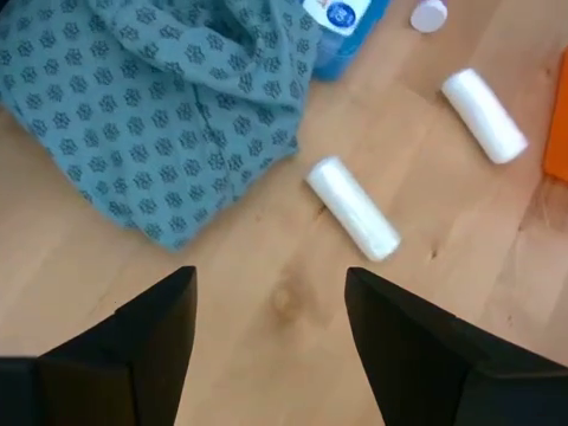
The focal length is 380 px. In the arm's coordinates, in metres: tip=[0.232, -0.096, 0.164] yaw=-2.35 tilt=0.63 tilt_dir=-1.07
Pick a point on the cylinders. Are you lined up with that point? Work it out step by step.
Cylinders: pixel (354, 210)
Where the gripper would land if lowered vertically: (199, 303)
Gap right in the picture ≈ 0.105 m
Gap up in the picture ≈ 0.064 m
Picture right, in the arm's axes = (cos(yaw), sin(yaw)) = (cos(-2.35), sin(-2.35)) = (-0.703, -0.711)
Picture up, in the arm's axes = (-sin(yaw), cos(yaw)) = (0.711, -0.703)
Move = gap right * picture right + gap up * picture up = 0.105 * (-0.703, -0.711) + 0.064 * (0.711, -0.703) = (-0.028, -0.120) m
New position = tip + move = (0.232, -0.096) + (-0.028, -0.120) = (0.204, -0.216) m
Distance to move = sqrt((-0.028)^2 + (-0.120)^2) = 0.123 m
Lined up (within 0.02 m)? 0.123 >= 0.02, so no
